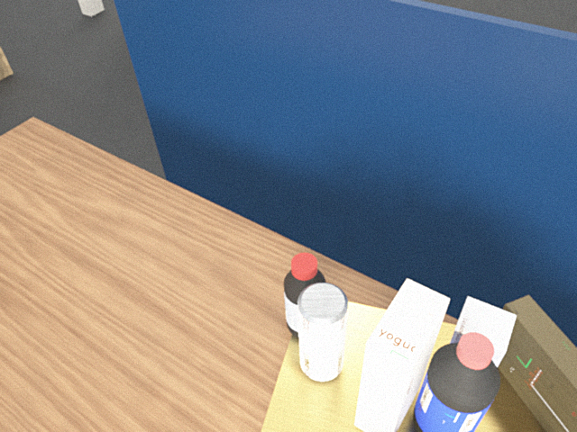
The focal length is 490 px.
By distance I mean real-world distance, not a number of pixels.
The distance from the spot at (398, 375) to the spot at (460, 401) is 7 centimetres.
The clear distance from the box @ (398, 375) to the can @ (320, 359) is 4 centimetres.
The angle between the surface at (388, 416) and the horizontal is 90 degrees.
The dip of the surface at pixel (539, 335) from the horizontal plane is 1 degree.
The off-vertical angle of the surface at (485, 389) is 31 degrees.
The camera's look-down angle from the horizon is 46 degrees.
